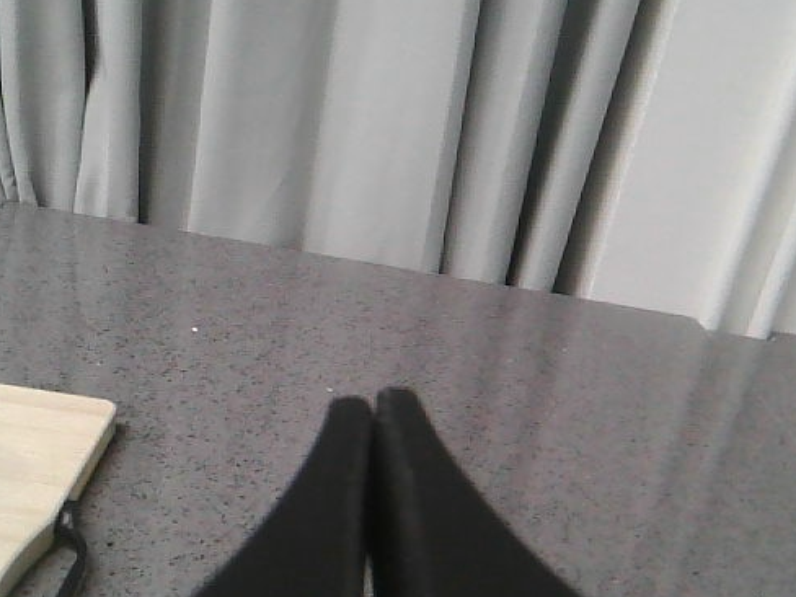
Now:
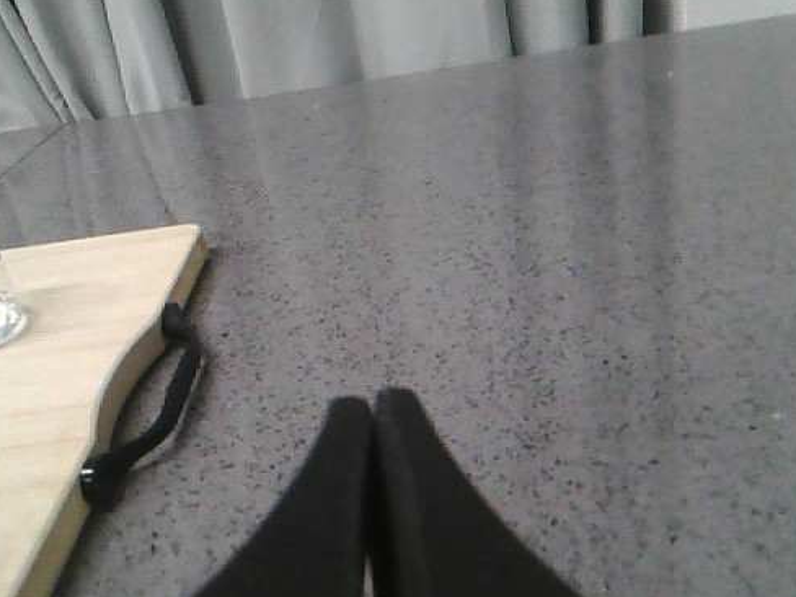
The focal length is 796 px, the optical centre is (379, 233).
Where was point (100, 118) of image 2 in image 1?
[43, 206]
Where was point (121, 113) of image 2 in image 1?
[66, 208]
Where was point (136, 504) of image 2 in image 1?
out of view
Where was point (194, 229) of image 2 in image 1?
[111, 408]
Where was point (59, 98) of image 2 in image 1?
[10, 176]
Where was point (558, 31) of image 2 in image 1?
[483, 265]
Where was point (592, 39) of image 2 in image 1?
[509, 281]
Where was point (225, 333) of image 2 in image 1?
[111, 542]
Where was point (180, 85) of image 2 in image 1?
[131, 199]
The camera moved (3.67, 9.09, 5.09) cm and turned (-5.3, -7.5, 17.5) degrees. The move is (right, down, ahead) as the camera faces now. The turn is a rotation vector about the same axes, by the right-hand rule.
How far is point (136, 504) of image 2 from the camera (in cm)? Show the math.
Match in image 1: out of view, so can't triangulate
Depth ≈ 26.5 cm
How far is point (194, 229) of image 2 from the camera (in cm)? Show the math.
Match in image 1: (111, 408)
Lens distortion: small
Without the rotation = (111, 408) rotated by (5.3, 7.5, -17.5) degrees = (275, 382)
Disparity in y = 382 - 229 = 153 px
Pixels from centre = 382 - 233 = 149 px
Depth = (focal length · move down - pixels from centre · move ahead) / disparity = (796 · 9.09 - 149 · 5.09) / 153 = (7235.64 - 758.41) / 153 = 6477.23 / 153 = 42.3 cm
